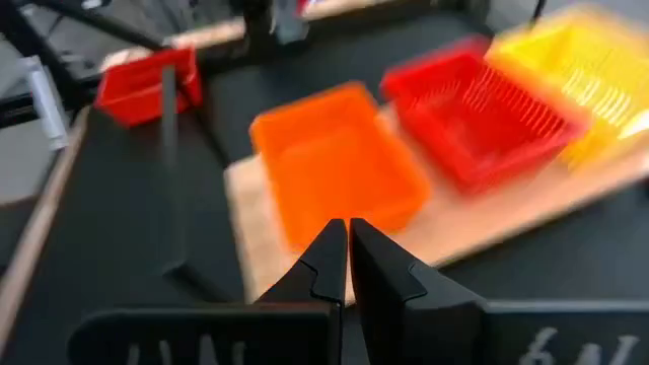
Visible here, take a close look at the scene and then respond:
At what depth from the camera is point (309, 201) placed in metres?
0.34

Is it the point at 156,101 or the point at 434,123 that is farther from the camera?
the point at 156,101

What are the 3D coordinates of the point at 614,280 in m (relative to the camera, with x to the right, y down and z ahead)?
(0.251, 0.084, 0.279)

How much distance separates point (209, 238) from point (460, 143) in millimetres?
305

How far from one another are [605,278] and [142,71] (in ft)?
2.30

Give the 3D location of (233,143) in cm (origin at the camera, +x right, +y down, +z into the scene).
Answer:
(-12.8, -5.7, 48.8)

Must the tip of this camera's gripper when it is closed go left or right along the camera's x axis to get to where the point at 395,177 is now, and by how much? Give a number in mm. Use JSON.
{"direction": "right", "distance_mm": 55}

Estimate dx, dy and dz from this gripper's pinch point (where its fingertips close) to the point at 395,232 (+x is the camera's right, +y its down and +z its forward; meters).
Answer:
(0.056, 0.026, 0.181)

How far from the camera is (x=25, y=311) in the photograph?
1.201 feet

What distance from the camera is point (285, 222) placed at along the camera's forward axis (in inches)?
10.06

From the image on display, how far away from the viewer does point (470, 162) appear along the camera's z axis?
10.65 inches

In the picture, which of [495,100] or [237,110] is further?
[237,110]

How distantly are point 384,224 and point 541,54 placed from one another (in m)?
0.29

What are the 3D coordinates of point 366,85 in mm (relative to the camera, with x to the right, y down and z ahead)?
(73, -152, 520)

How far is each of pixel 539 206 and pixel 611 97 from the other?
0.492ft

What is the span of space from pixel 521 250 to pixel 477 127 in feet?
0.45

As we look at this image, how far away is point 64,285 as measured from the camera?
0.38 m

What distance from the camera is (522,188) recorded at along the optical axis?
309mm

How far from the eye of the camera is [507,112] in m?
0.33

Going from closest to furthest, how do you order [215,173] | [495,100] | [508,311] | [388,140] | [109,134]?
1. [508,311]
2. [388,140]
3. [495,100]
4. [215,173]
5. [109,134]

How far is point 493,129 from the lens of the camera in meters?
0.35

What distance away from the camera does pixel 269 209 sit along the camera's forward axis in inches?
13.57

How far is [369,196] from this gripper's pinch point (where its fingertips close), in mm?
221

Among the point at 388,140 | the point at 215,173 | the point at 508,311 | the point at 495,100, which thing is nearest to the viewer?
the point at 508,311

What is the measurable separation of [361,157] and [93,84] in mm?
606

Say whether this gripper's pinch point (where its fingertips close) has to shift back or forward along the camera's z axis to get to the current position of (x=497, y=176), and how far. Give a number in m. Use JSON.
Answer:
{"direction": "forward", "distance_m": 0.168}
